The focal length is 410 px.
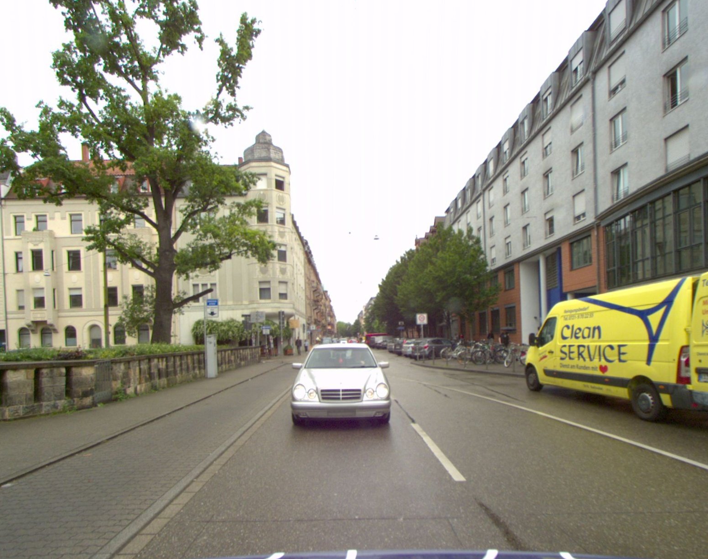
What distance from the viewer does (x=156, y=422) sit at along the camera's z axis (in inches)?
321

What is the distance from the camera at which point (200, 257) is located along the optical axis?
2423 cm

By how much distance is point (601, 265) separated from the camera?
23.3m

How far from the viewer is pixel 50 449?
6.06 meters

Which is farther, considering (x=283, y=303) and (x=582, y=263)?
(x=283, y=303)

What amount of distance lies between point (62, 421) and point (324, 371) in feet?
18.0

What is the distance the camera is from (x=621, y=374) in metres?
7.68

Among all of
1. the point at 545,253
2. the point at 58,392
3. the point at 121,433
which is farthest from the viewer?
the point at 545,253

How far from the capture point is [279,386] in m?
14.3

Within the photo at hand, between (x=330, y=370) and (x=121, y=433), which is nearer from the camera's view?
(x=121, y=433)

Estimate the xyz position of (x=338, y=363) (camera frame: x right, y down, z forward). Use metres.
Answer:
(-0.40, 2.11, 10.15)

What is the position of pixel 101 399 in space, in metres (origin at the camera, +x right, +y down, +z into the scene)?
(-6.11, 2.92, 9.68)

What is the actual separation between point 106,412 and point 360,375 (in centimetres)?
611

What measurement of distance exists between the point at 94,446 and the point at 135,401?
484cm

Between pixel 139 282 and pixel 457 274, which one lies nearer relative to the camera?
pixel 457 274

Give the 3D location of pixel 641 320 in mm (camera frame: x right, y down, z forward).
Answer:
(5155, 749, 7413)

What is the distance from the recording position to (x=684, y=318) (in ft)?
21.3

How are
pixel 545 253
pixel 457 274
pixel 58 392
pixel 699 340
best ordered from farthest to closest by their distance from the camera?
pixel 457 274 → pixel 545 253 → pixel 58 392 → pixel 699 340

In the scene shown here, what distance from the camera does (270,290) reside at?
132 ft

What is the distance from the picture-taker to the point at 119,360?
11492 millimetres

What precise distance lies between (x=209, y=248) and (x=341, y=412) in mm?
19074

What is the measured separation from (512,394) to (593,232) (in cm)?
1653

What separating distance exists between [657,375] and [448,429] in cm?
355
